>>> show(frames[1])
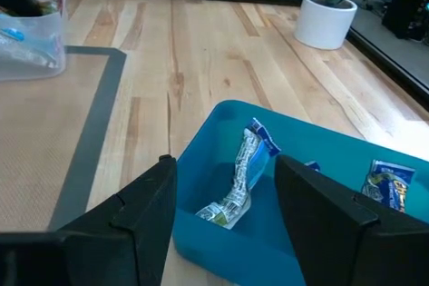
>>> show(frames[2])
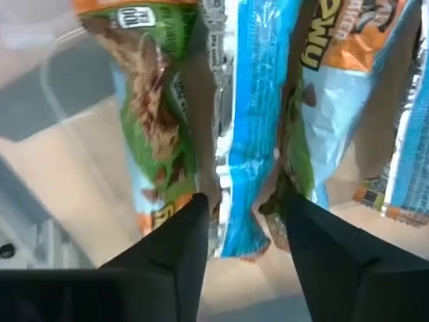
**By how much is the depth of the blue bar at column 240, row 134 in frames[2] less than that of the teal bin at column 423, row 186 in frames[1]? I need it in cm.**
12.7

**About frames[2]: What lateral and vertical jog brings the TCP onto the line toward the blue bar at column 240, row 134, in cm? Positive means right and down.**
[-0.5, -3.0]

